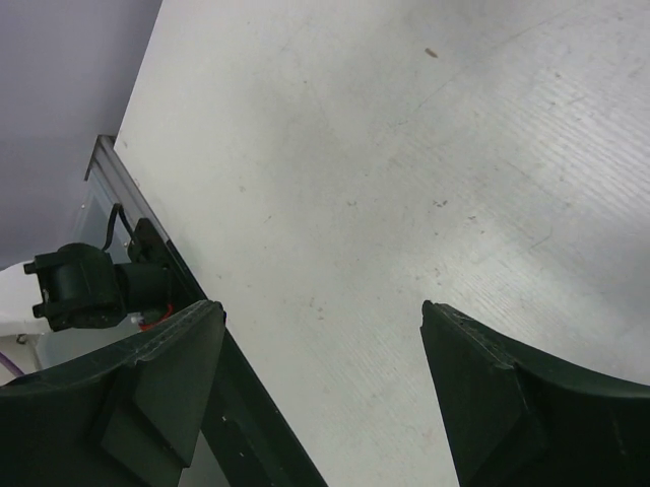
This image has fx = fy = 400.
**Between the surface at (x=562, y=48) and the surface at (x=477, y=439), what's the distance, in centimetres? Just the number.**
24.8

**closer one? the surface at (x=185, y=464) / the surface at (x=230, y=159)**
surface at (x=185, y=464)

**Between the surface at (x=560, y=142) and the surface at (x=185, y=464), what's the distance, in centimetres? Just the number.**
26.1

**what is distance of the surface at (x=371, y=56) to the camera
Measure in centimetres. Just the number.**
32.8

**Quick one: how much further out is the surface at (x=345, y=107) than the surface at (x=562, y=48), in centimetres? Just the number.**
10.2

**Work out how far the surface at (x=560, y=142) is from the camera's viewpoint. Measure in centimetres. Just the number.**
24.6

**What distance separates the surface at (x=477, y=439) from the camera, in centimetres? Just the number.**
9.8

